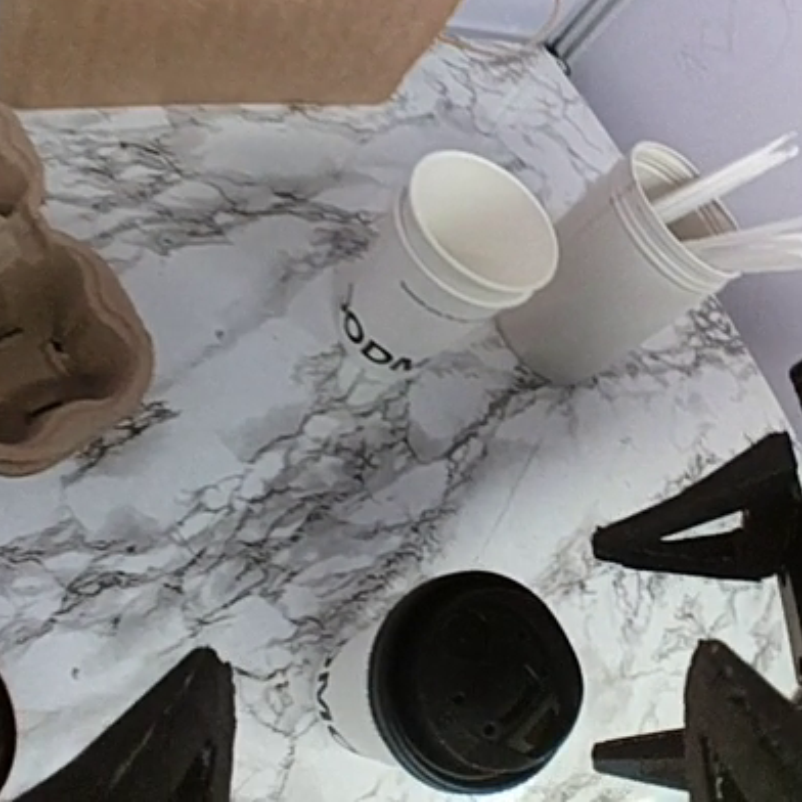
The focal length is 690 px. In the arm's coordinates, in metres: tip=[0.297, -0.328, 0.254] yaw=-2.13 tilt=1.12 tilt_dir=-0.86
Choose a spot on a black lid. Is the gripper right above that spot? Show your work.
Black lid: pixel (475, 680)
Where the gripper would land: (179, 707)
Offset right in the image ≈ 0.083 m
Offset up in the image ≈ 0.014 m
Image right, in the arm's axes = (cos(yaw), sin(yaw)) = (cos(-2.13), sin(-2.13)) = (-0.531, -0.848)
Image up, in the arm's axes = (-sin(yaw), cos(yaw)) = (0.848, -0.531)
Move = offset right * image right + offset up * image up = 0.083 * (-0.531, -0.848) + 0.014 * (0.848, -0.531) = (-0.032, -0.078) m
New position = tip + move = (0.297, -0.328) + (-0.032, -0.078) = (0.265, -0.406) m
Length of the move = sqrt((-0.032)^2 + (-0.078)^2) = 0.084 m
Lined up (within 0.02 m)? 0.084 >= 0.02, so no
